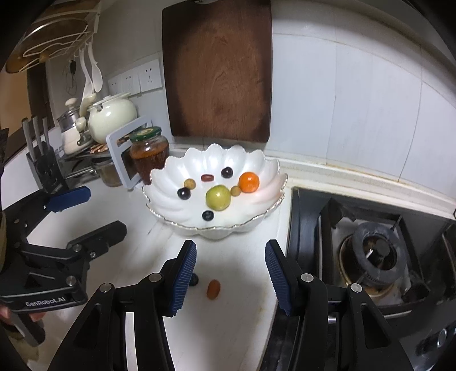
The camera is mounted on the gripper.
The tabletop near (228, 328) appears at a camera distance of 18.3 centimetres.
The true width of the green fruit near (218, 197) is 4.8 centimetres.
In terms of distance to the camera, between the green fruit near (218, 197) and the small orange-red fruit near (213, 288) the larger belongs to the green fruit.
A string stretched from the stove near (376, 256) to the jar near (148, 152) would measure 48.9 centimetres.
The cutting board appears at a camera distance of 31.9 centimetres.
